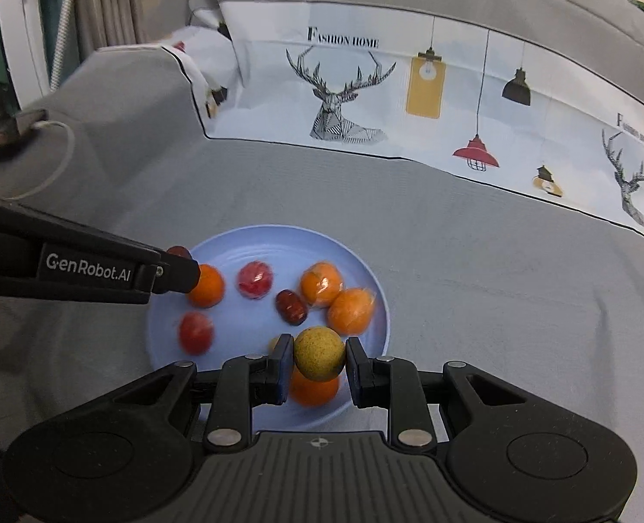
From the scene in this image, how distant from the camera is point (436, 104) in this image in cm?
49.0

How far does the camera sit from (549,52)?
381 millimetres

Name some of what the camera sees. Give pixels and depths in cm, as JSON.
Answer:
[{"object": "dark red date", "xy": [290, 307], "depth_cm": 26.6}, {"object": "light blue plate", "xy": [246, 245], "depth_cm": 31.6}, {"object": "round yellow fruit", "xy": [318, 353], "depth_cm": 12.6}]

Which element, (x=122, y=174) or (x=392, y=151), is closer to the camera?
(x=122, y=174)

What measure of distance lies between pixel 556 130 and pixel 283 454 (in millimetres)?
651

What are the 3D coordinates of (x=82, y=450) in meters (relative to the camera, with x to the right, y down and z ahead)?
(-0.047, 0.037, 0.042)

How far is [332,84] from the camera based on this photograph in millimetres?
518

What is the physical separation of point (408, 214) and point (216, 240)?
22.4cm

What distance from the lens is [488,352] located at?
259 millimetres

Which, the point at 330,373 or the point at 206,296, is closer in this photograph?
the point at 330,373

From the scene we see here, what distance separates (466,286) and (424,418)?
276mm

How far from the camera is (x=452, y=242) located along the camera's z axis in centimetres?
35.3

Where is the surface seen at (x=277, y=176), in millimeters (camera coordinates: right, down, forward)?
(-59, -115, 424)

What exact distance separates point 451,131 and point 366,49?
20.9 centimetres

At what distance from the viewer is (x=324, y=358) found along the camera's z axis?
12.6 centimetres

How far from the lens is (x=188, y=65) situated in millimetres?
403

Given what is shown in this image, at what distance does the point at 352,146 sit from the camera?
1.576 ft
